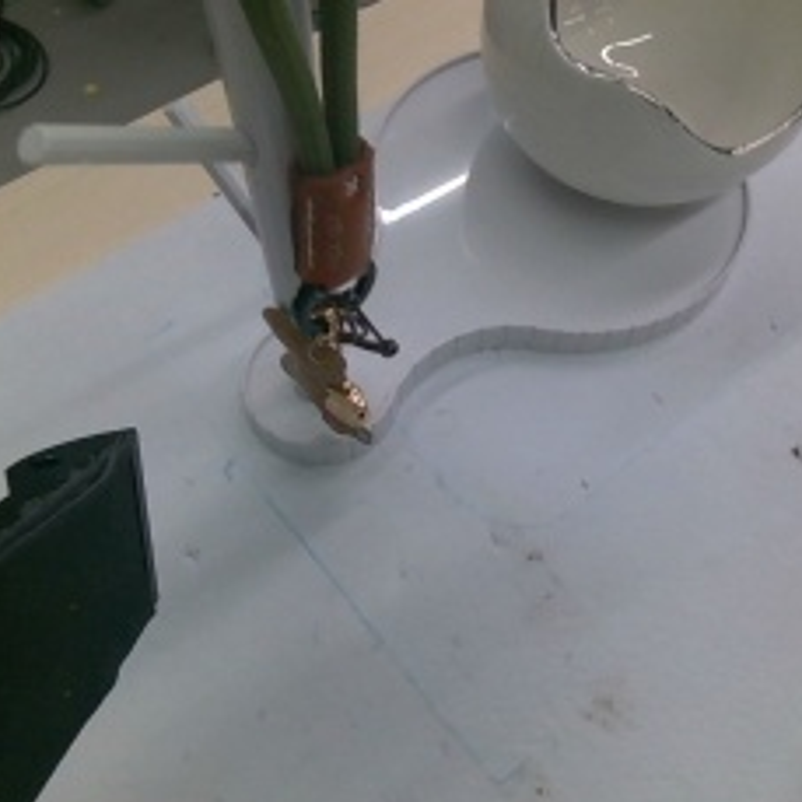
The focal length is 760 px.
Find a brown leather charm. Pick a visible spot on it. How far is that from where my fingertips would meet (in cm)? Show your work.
Where the fingertips would meet: pixel (503, 470), depth ≈ 11.4 cm
Brown leather charm: pixel (330, 197), depth ≈ 17.1 cm
Ahead = object depth - fingertip depth = 17.1 - 11.4 = 5.7 cm
Right of the fingertips ≈ -3.4 cm
Down from the fingertips ≈ -5.8 cm
Total distance = √(ahead² + right² + down²) = √(5.7² + (-3.4)² + (-5.8)²) = 8.8 cm
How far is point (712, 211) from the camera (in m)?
0.330
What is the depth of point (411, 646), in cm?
25.7
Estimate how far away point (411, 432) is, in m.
0.292
